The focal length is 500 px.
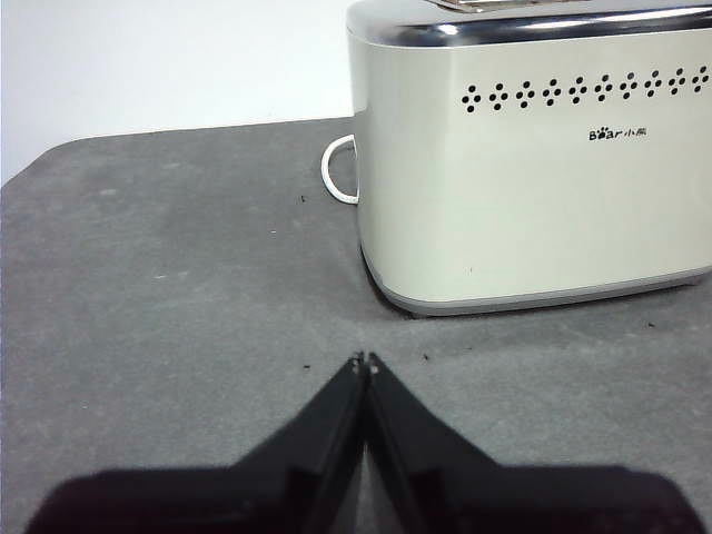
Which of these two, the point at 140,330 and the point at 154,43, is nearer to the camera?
the point at 140,330

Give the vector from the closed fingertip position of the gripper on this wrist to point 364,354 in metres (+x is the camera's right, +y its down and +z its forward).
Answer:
(0.000, 0.027, 0.178)

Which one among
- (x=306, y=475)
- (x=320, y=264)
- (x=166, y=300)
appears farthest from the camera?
(x=320, y=264)

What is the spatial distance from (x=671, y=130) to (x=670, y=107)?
14 mm

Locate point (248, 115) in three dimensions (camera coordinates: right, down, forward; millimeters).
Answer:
(-168, -222, 736)

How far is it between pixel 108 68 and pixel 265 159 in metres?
0.269

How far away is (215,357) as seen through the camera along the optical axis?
1.044 feet

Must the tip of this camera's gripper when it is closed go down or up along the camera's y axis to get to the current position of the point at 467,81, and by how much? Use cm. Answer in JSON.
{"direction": "up", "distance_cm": 11.6}

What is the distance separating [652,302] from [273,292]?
263 millimetres

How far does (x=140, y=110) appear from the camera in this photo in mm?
711

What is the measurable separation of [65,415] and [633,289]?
356mm

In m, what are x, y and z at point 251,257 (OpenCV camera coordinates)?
(-0.093, -0.008, 0.418)

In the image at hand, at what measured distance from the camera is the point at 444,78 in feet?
0.793

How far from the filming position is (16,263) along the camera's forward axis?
43.2 cm

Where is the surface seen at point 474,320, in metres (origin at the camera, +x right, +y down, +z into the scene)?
(0.073, 0.035, 0.333)

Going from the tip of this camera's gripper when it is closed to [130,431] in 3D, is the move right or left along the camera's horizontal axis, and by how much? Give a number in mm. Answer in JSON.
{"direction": "left", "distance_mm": 126}

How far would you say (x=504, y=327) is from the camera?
326 mm

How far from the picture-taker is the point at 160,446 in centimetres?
26.4

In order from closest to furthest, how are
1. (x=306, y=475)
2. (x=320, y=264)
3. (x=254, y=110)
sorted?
(x=306, y=475) < (x=320, y=264) < (x=254, y=110)

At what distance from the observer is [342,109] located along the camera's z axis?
0.754 meters

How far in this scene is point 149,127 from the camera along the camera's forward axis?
72.5cm

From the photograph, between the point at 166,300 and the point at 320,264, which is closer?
the point at 166,300

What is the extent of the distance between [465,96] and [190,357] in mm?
224

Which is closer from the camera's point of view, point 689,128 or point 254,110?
point 689,128

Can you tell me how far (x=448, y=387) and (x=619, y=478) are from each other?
0.774ft

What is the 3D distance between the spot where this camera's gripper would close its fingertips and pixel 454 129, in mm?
162

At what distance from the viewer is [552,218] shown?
290 millimetres
